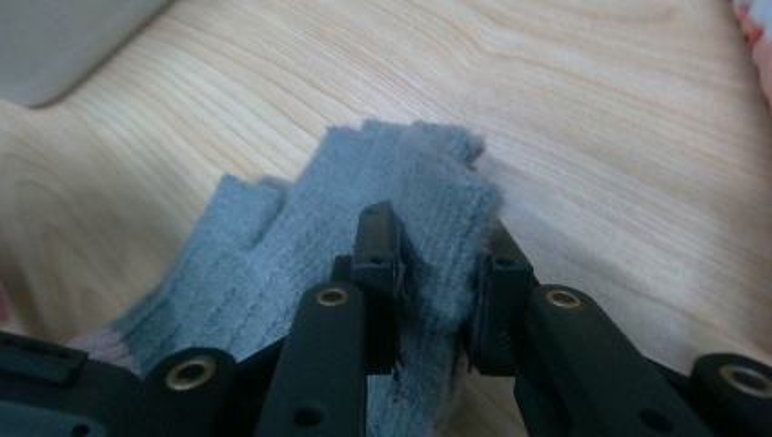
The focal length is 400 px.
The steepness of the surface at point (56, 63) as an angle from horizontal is 88°.
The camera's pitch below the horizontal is 62°.
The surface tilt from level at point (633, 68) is 0°.
